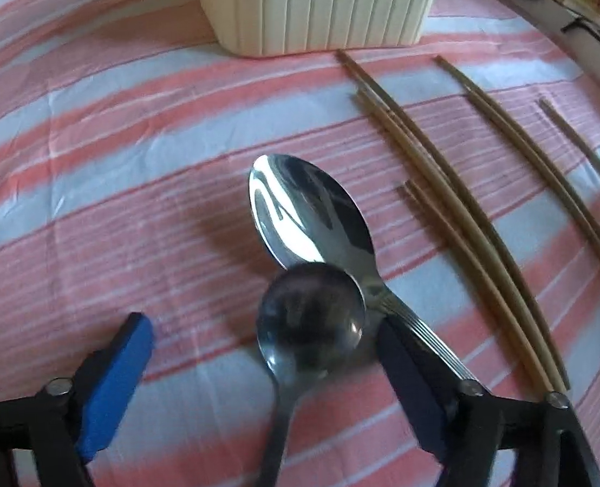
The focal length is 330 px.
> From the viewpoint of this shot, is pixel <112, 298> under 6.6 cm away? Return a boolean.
false
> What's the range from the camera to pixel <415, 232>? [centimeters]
around 14.1 cm
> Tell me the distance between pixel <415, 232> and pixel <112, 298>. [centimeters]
around 12.8 cm
